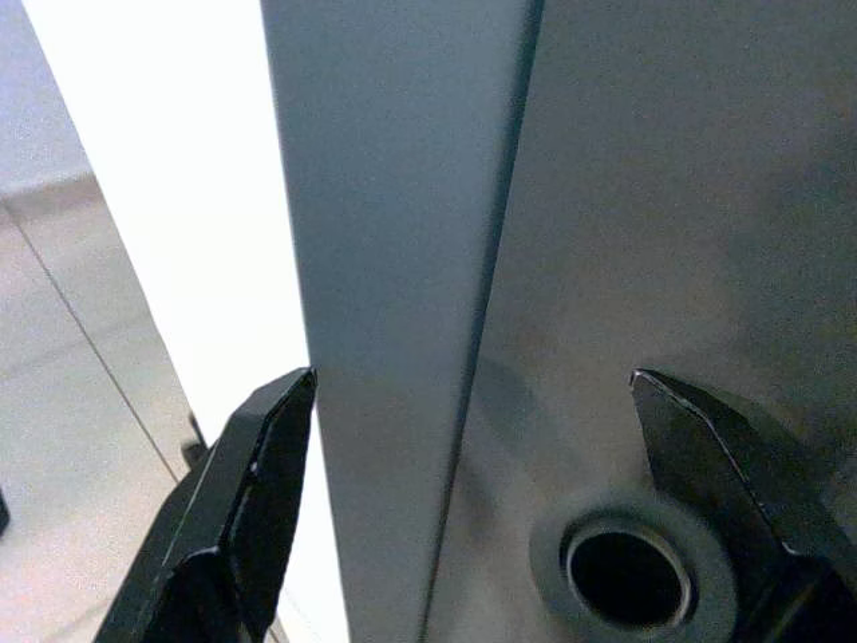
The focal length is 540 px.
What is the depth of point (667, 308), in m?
0.10
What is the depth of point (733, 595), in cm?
7.9
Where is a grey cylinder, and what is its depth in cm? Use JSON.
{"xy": [626, 563], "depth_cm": 8.6}
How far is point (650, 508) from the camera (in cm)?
8.4
